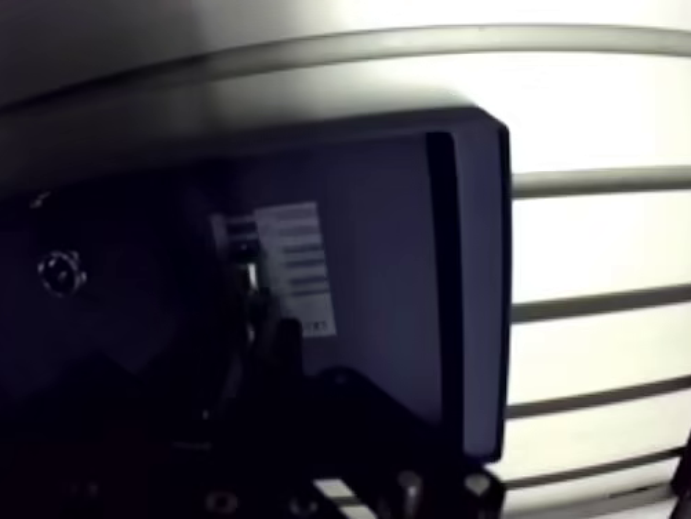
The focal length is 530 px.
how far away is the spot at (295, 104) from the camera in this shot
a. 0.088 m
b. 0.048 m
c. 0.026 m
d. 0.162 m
d. 0.162 m

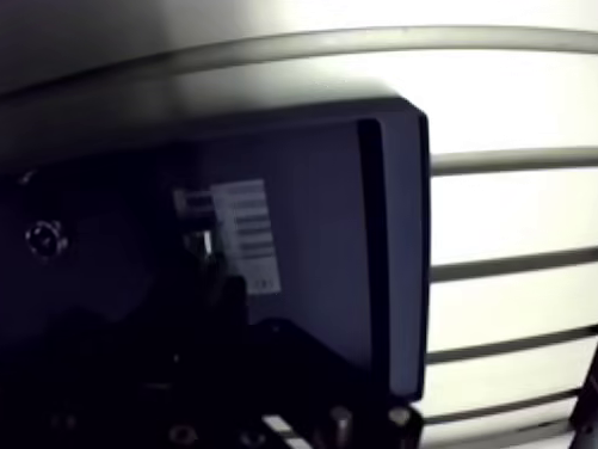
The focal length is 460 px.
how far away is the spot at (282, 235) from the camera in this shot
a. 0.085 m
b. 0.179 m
b. 0.179 m

